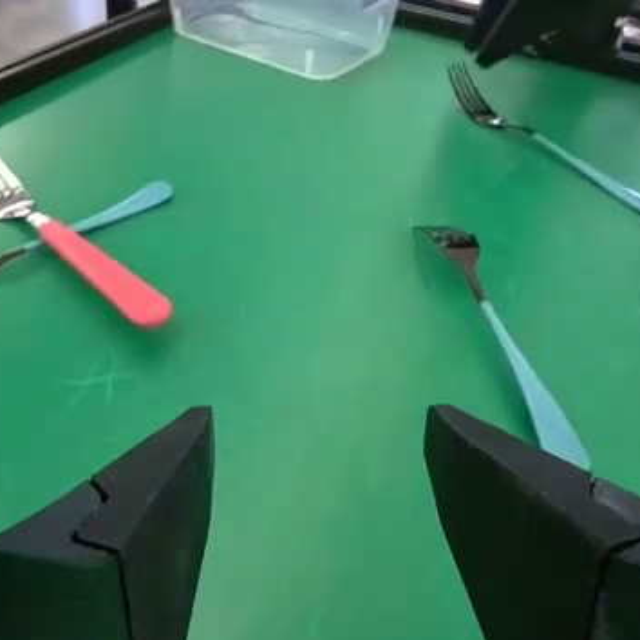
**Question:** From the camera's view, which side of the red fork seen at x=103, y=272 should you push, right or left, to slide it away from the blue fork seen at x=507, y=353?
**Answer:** right

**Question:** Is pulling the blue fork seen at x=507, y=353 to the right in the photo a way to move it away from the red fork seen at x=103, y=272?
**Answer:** yes

